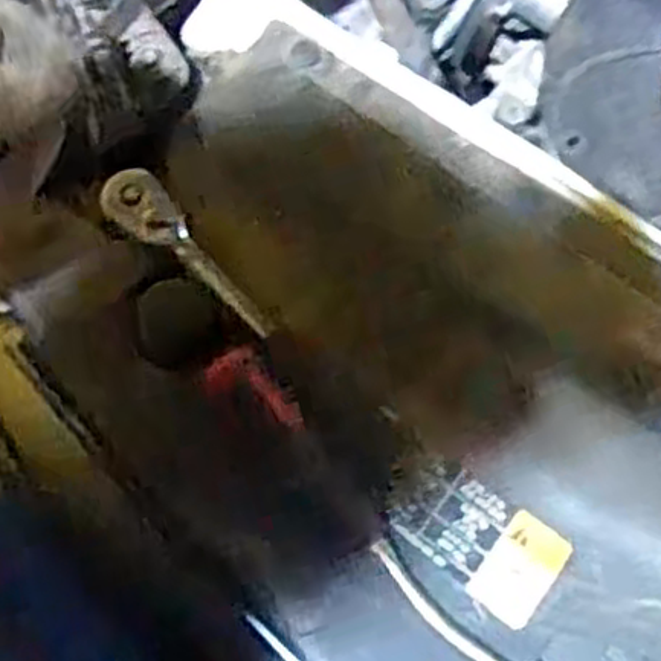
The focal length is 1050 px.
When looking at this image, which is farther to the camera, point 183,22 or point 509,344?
point 183,22

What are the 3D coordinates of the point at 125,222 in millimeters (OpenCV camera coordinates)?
(-97, -53, 508)

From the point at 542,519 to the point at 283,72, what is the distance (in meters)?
0.249

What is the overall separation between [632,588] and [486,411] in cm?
10.1

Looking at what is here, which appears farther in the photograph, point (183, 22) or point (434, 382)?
point (183, 22)

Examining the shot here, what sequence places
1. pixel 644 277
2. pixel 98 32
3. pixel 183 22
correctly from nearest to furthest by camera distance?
pixel 644 277
pixel 98 32
pixel 183 22

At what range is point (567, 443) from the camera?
481mm

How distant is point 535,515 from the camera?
48.4 cm

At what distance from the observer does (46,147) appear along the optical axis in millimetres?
398

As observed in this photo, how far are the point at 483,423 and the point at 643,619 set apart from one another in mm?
111

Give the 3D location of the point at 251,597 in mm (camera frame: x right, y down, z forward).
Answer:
(-35, 121, 503)

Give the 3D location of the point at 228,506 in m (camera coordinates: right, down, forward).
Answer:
(-0.047, 0.082, 0.515)

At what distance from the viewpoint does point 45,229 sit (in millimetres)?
539

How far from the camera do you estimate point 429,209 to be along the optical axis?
0.496 m

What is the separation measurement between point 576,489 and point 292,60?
0.249m

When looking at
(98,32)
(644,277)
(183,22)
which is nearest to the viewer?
(644,277)

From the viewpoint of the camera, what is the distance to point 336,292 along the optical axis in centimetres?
50.7

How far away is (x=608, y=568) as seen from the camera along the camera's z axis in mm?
477

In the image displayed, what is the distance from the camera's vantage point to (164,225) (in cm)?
50.0

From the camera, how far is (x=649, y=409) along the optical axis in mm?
468

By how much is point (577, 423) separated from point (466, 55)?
51.7cm

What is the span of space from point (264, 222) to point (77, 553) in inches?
6.94
